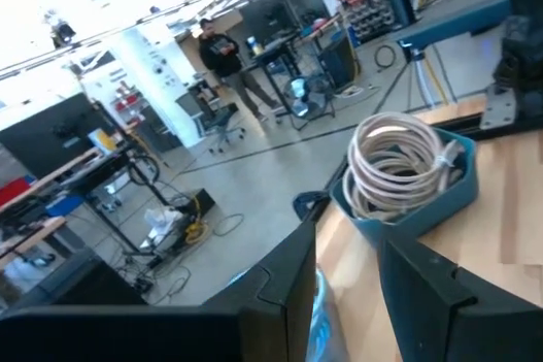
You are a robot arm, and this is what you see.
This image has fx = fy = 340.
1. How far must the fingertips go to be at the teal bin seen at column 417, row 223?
14.5 in
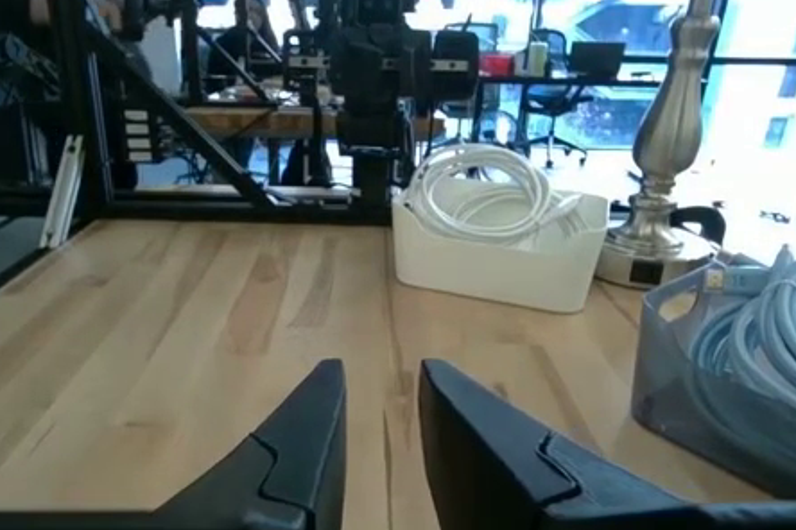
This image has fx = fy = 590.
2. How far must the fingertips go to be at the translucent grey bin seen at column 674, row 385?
12.2 in
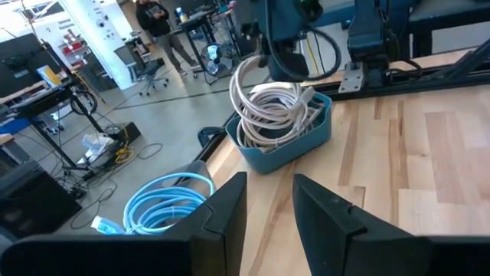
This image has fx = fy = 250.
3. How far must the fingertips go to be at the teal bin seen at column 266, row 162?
14.0 in
